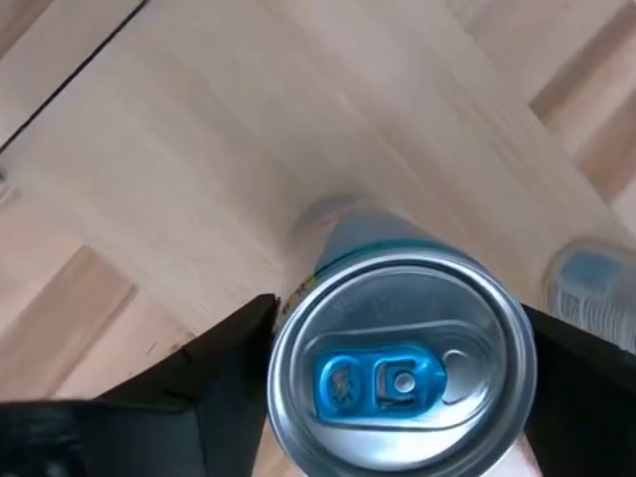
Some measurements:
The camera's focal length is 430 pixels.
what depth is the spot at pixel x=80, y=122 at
Somewhere near 19.3 centimetres.
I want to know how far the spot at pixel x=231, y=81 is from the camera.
I'd estimate 19.4 centimetres.
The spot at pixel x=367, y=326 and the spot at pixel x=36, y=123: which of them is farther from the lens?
The spot at pixel x=36, y=123 is the farther one.
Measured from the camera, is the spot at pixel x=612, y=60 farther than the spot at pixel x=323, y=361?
yes
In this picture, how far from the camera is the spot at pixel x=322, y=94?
The spot at pixel x=322, y=94 sits about 19.8 centimetres away.
